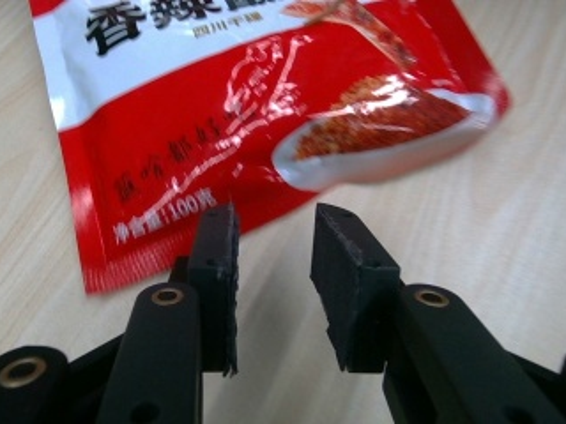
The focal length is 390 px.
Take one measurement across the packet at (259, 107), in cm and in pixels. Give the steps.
Real span: about 16.5 cm
Edges: (63, 146), (488, 63)
Span in the image = sqrt((488 - 63)^2 + (146 - 63)^2) = 433 px
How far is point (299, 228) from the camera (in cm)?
13.9
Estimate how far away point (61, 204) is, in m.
0.151
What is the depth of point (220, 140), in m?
0.132
